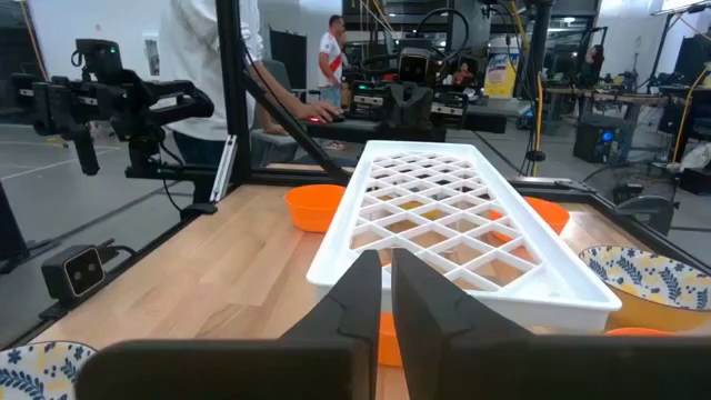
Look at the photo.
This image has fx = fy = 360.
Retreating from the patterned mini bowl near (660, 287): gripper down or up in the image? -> up
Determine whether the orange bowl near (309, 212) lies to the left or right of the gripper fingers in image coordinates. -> left
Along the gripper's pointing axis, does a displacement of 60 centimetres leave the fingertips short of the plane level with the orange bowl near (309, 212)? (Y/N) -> N
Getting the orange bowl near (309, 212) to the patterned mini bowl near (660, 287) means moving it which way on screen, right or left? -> right
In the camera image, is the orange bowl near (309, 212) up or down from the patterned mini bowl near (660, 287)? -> up
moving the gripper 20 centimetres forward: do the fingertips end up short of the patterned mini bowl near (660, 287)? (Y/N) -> Y
